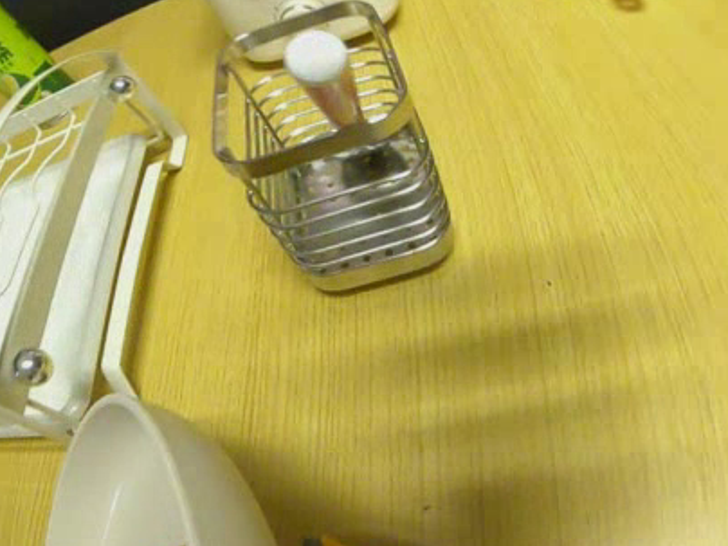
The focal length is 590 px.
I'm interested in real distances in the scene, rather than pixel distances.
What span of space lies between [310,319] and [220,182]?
0.448 feet

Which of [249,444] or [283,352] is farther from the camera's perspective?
[283,352]

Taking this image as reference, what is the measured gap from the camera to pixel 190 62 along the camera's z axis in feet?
1.530

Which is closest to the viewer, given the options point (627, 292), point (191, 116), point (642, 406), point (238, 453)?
point (642, 406)

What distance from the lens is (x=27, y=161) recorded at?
41.9 cm

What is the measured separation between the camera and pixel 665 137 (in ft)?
0.842

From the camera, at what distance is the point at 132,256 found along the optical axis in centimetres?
31.5

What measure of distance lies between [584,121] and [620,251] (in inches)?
3.63

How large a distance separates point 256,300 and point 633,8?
320 millimetres

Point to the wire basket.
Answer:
[341,170]

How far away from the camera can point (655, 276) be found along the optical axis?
0.722 feet

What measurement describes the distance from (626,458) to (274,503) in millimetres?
139

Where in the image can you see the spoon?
(323, 74)

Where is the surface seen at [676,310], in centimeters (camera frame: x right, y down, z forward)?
(12.3, 1.4, 20.8)

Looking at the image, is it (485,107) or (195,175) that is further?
(195,175)

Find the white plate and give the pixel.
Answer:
[145, 512]

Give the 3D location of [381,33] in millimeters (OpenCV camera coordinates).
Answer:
(10, -114, 228)

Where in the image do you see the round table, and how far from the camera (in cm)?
(721, 332), 19.6 cm

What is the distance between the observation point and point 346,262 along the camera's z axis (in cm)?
25.2

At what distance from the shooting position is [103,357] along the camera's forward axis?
28.7cm

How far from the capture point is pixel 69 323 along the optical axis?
306mm
